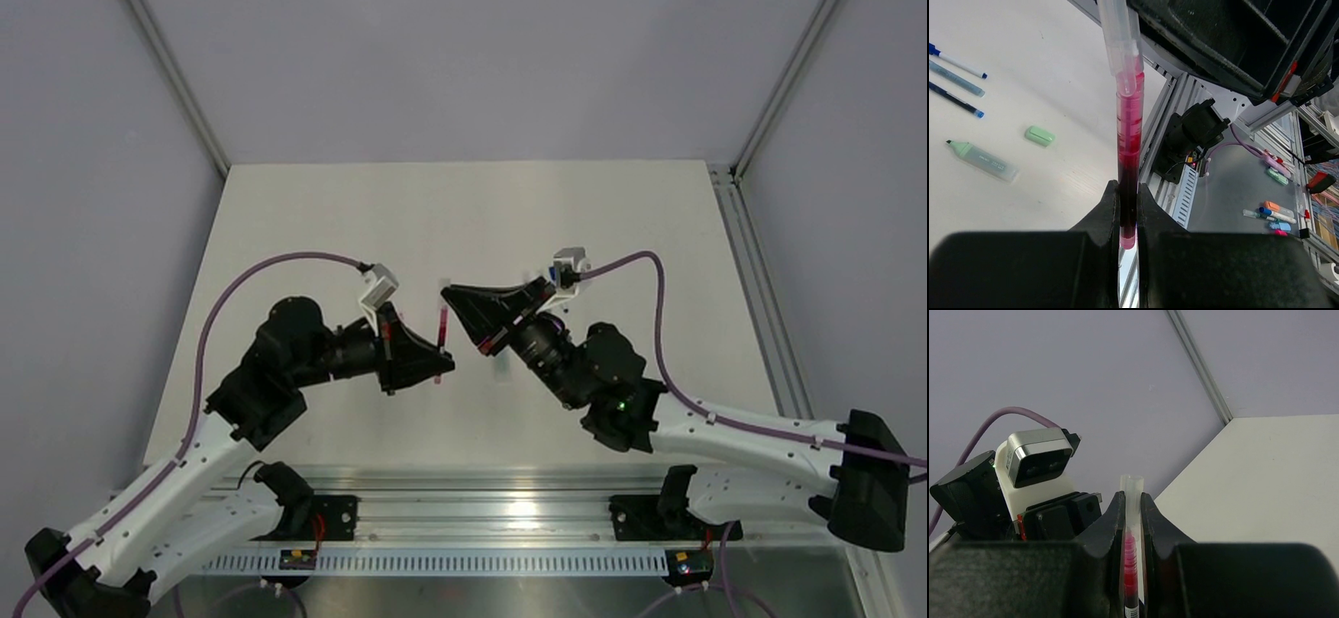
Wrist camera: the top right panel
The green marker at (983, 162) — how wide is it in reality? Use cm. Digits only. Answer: 2.4
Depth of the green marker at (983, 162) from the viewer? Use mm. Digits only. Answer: 359
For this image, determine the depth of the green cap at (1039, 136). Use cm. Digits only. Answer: 41.6
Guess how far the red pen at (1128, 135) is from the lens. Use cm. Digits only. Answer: 9.7
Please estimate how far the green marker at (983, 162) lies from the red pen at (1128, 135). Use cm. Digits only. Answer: 34.0
